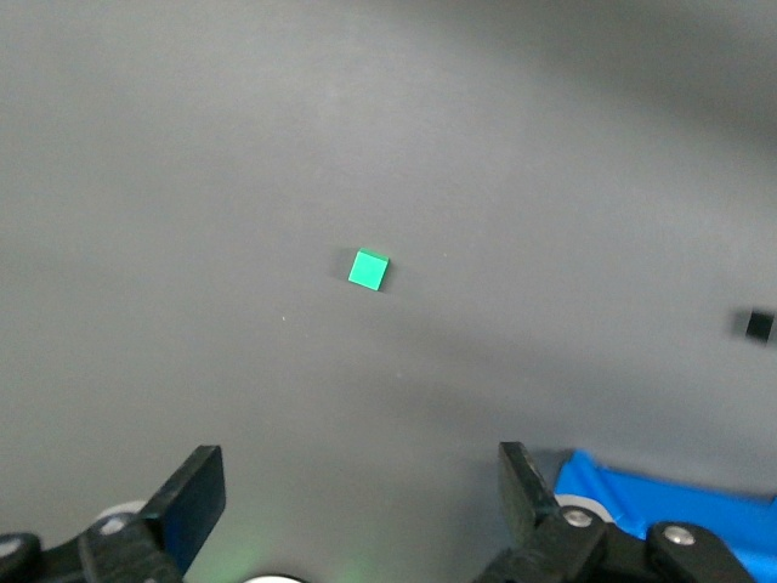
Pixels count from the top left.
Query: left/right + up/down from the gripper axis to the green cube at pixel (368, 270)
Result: left 0.7 inches / up 2.3 inches
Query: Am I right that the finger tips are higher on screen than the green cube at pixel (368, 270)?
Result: no
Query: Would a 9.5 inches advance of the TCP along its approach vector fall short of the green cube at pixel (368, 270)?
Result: yes
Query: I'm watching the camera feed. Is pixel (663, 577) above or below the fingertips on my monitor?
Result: below
